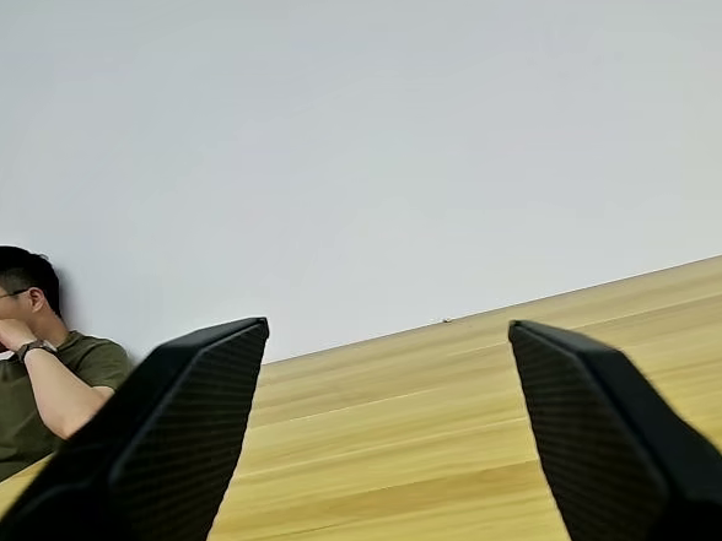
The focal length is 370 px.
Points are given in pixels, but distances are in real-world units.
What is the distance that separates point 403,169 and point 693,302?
0.518m

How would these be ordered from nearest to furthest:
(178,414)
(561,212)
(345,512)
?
1. (178,414)
2. (345,512)
3. (561,212)

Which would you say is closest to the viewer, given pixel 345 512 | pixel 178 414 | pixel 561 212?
pixel 178 414

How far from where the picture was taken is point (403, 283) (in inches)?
30.44

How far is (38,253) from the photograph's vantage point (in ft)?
2.932

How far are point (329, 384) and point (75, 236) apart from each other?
0.714 metres

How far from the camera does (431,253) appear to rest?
29.74 inches

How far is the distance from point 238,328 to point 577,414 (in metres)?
0.071

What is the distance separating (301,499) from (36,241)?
0.941m

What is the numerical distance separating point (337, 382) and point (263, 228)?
1.259 ft

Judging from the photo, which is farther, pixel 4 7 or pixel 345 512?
pixel 4 7

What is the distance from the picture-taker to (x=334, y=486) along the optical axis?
0.324 metres

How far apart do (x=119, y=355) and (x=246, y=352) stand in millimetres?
912

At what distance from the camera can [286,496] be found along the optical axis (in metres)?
0.326

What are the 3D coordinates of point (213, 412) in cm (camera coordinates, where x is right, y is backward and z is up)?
(-2.9, -7.2, -2.8)

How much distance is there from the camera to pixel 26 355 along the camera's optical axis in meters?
0.727

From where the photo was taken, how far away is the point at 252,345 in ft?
0.296

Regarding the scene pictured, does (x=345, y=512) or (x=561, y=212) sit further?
(x=561, y=212)

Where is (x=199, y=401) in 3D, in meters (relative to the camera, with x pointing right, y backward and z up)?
(-0.029, -0.068, -0.024)

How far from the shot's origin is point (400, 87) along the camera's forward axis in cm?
72.5

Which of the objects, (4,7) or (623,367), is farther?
(4,7)

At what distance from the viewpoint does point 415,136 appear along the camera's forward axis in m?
0.732

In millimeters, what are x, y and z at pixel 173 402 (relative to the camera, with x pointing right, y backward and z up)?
(-30, -60, -22)
